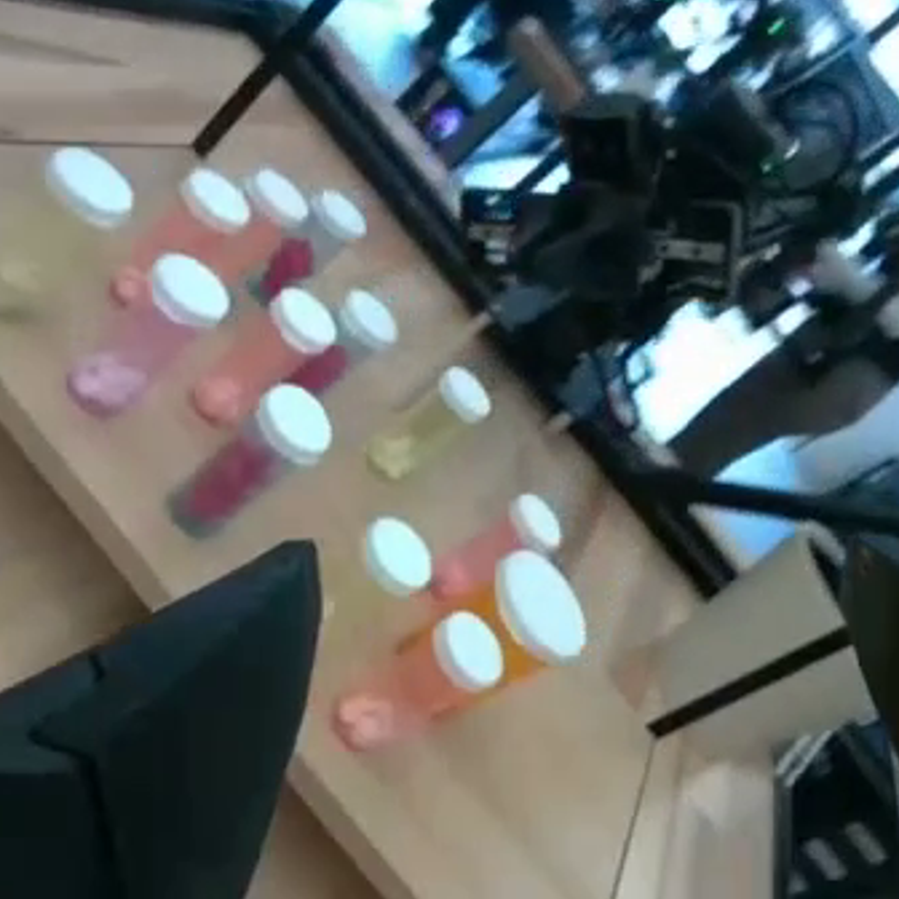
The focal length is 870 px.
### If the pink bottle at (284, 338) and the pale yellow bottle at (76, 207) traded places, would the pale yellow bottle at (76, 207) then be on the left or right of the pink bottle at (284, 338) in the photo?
right

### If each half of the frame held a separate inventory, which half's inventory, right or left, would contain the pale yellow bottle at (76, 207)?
left

